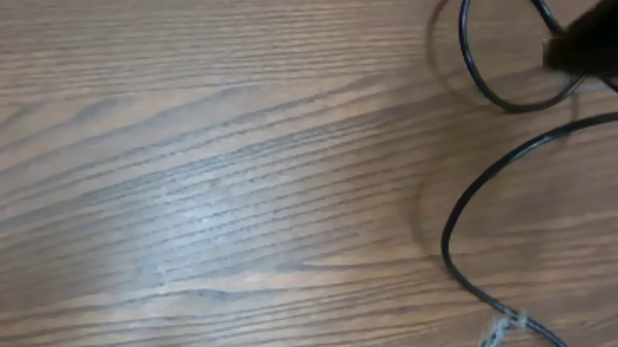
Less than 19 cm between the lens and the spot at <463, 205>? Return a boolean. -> false
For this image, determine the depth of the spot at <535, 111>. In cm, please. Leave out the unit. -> 43.7
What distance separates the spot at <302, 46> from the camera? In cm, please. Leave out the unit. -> 38.1
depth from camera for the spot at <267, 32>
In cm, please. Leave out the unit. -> 37.4
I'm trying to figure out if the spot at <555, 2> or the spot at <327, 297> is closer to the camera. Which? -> spot at <327, 297>
